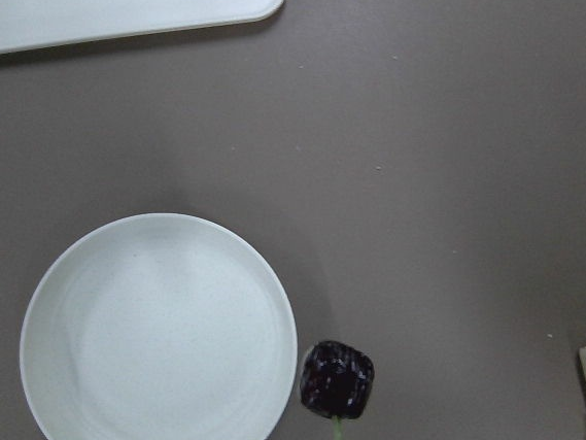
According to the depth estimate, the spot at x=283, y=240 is 384 mm from the camera.
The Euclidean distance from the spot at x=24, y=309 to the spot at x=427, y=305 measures 318 mm.
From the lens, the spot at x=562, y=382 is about 383 mm away.
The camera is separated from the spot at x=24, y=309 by 373 mm.
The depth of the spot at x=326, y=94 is 395 mm.
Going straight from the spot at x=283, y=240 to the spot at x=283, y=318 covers 63 mm.
